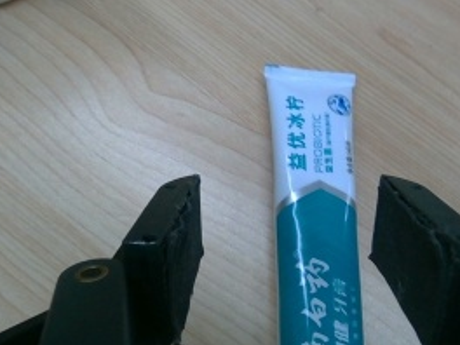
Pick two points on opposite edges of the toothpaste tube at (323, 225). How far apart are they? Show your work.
Real size ≈ 3.3 cm
Opposite edges: (276, 227), (356, 225)
Apparent size = √((356 − 276)² + (227 − 225)²) = 80 px
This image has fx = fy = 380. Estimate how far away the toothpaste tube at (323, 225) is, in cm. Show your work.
Depth = focal length × real size / apparent size = 380 × 3.3 / 80 = 15.7 cm
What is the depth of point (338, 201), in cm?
15.7
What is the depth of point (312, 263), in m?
0.145
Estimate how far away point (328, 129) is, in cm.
17.0
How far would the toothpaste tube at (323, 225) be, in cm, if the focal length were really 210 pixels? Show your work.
Depth = focal length × real size / apparent size = 210 × 3.3 / 80 = 8.7 cm
